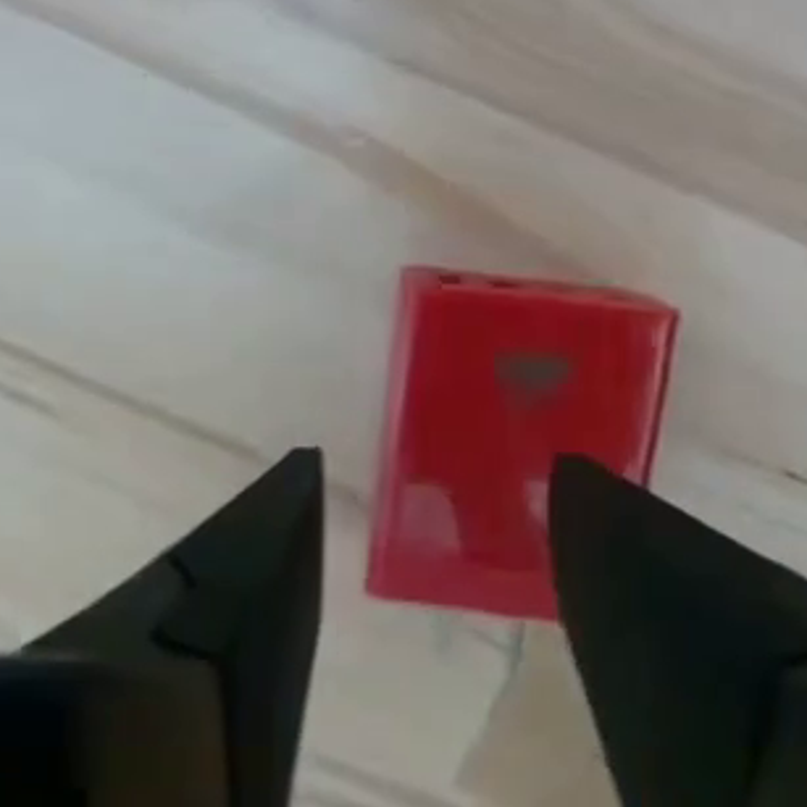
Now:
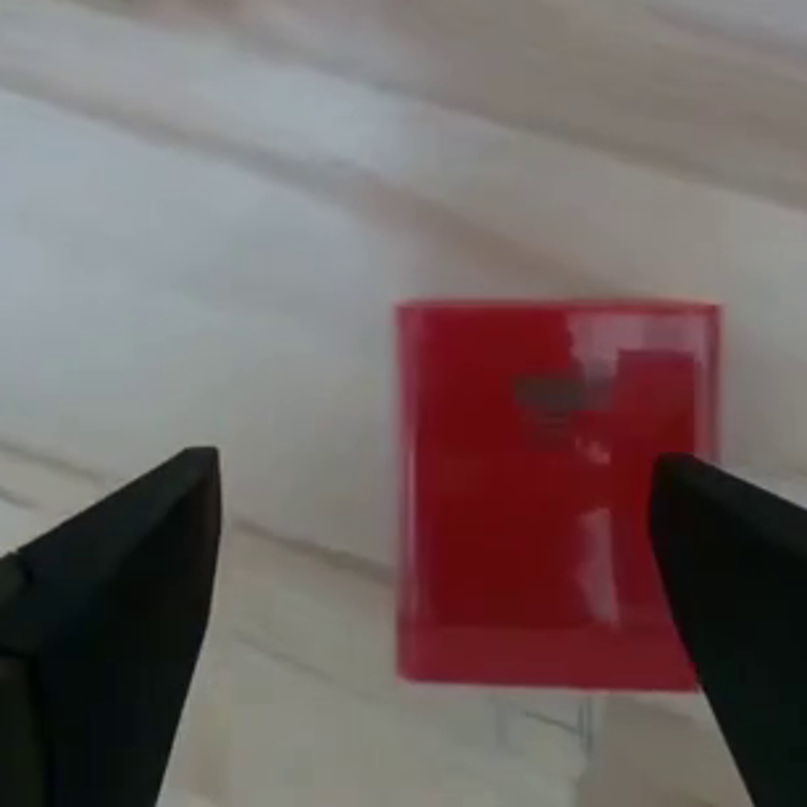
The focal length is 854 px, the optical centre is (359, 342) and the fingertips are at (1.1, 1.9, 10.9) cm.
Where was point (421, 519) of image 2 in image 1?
[401, 466]
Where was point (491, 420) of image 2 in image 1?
[471, 384]
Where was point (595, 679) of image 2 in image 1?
[526, 610]
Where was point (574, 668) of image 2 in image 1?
[510, 600]
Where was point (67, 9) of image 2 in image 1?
out of view
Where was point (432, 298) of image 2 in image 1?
[432, 267]
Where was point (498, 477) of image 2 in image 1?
[471, 433]
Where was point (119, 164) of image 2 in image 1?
[149, 106]
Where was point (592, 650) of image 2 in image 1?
[534, 587]
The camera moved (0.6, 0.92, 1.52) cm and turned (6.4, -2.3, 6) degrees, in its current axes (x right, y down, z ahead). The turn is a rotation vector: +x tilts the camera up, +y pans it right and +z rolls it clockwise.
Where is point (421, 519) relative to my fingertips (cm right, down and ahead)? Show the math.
Match in image 1: (401, 466)
Lens distortion: small
With the camera's turn undone = (401, 466) rotated by (-6.4, 2.3, -6) degrees = (455, 559)
Parallax in y = 559 - 519 = 40 px
Pixels from centre = 559 - 342 = 217 px
Depth = (focal length × move down - pixels from centre × move ahead) / parallax = (854 × 0.92 - 217 × 1.52) / 40 = (785.68 - 329.84) / 40 = 455.84 / 40 = 11.4 cm
Right of the camera = (x - centre x) × depth / focal length = (421 - 359) × 11.4 / 854 = 0.8 cm
Down from the camera = (y - centre y) × depth / focal length = (519 - 342) × 11.4 / 854 = 2.4 cm
Offset = (right, down, depth) - fingertips = (0.8, 2.4, 11.4) - (1.1, 1.9, 10.9) = (-0.3, 0.5, 0.5) cm
Between the fingers? yes
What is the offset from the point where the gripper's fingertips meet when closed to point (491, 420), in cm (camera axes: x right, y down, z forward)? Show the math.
Match in image 1: (471, 384)
Lens distortion: small
With the camera's turn undone = (471, 384) rotated by (-6.4, 2.3, -6) degrees = (516, 467)
Parallax in y = 467 - 420 = 47 px
Pixels from centre = 467 - 342 = 125 px
Depth = (focal length × move down - pixels from centre × move ahead) / parallax = (854 × 0.92 - 125 × 1.52) / 47 = (785.68 - 190) / 47 = 595.68 / 47 = 12.7 cm
Right of the camera = (x - centre x) × depth / focal length = (491 - 359) × 12.7 / 854 = 2.0 cm
Down from the camera = (y - centre y) × depth / focal length = (420 - 342) × 12.7 / 854 = 1.2 cm
Offset = (right, down, depth) - fingertips = (2.0, 1.2, 12.7) - (1.1, 1.9, 10.9) = (0.9, -0.7, 1.8) cm
Between the fingers? no
